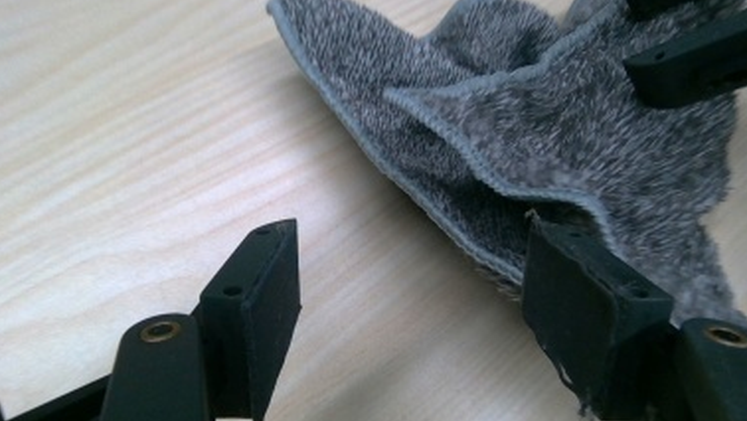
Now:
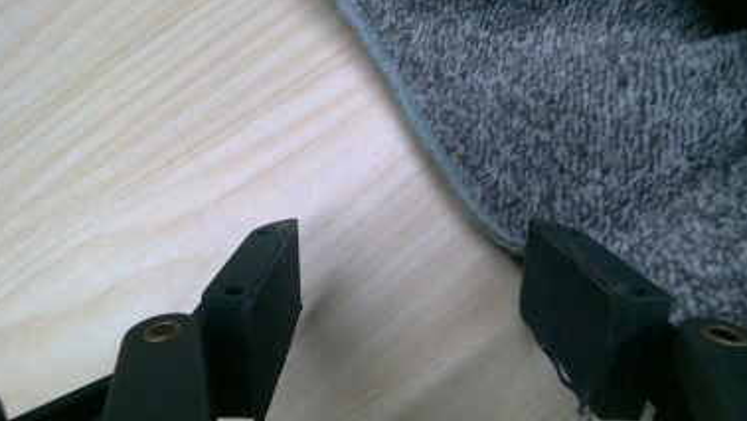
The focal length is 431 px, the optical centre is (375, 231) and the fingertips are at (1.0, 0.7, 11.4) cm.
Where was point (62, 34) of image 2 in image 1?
[66, 84]
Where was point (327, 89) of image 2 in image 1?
[298, 155]
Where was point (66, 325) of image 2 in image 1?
[65, 329]
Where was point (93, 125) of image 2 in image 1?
[95, 163]
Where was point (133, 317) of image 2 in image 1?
[132, 322]
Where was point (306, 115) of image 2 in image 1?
[282, 173]
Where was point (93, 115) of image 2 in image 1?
[95, 155]
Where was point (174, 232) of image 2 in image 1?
[169, 256]
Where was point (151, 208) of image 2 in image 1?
[147, 236]
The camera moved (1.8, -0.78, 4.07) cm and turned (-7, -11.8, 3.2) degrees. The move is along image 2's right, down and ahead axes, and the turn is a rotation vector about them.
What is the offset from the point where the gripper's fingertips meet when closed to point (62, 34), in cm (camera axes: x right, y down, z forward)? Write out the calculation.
Match in image 1: (66, 84)
Lens distortion: small
Without the rotation = (66, 84) rotated by (7, 11.8, -3.2) degrees = (166, 58)
Disparity in x = 166 − 62 = 104 px
Pixels from centre = 166 − 375 = -209 px
Depth = (focal length × move right − pixels from centre × move ahead) ÷ disparity = (431 × 1.8 − (-209) × 4.07) ÷ 104 = (775.8 − (-850.63)) ÷ 104 = 1626.43 ÷ 104 = 15.6 cm
Right of the camera ≈ -11.5 cm
Down from the camera ≈ -7.3 cm
From the fingertips = (right, down, depth) − fingertips = (-11.5, -7.3, 15.6) − (1.0, 0.7, 11.4) = (-12.5, -8.0, 4.2) cm
Between the fingers? no
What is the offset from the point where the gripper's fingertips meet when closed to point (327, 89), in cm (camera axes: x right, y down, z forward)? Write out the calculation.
Match in image 1: (298, 155)
Lens distortion: small
Without the rotation = (298, 155) rotated by (7, 11.8, -3.2) degrees = (381, 103)
Disparity in x = 381 − 327 = 54 px
Pixels from centre = 381 − 375 = 6 px
Depth = (focal length × move right − pixels from centre × move ahead) ÷ disparity = (431 × 1.8 − 6 × 4.07) ÷ 54 = (775.8 − 24.42) ÷ 54 = 751.38 ÷ 54 = 13.9 cm
Right of the camera = (x − centre x) × depth ÷ focal length = (327 − 375) × 13.9 ÷ 431 = -1.5 cm
Down from the camera = (y − centre y) × depth ÷ focal length = (89 − 231) × 13.9 ÷ 431 = -4.6 cm
From the fingertips = (right, down, depth) − fingertips = (-1.5, -4.6, 13.9) − (1.0, 0.7, 11.4) = (-2.5, -5.3, 2.5) cm
Between the fingers? no
